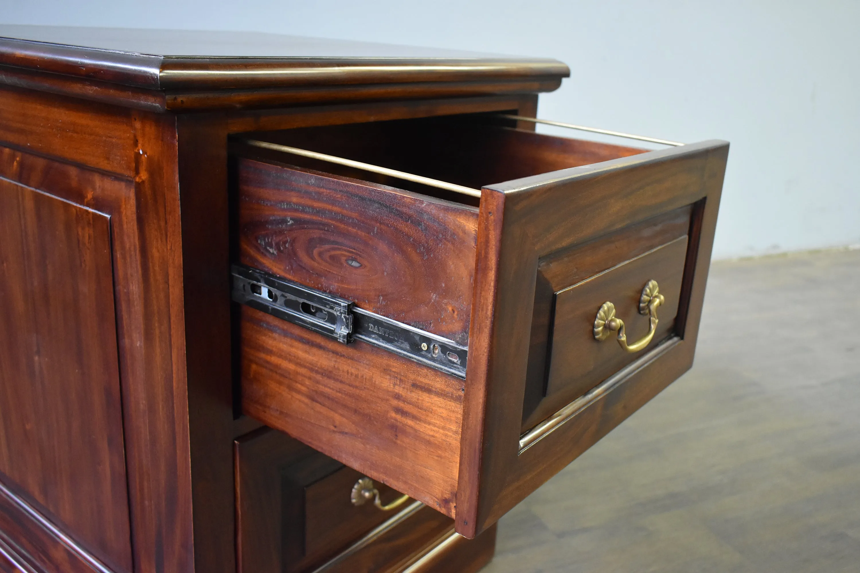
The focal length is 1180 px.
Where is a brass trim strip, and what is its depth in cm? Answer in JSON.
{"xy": [367, 167], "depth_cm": 113.8}
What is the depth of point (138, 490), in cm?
135.3
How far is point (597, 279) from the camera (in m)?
1.183
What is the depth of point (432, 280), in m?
1.081
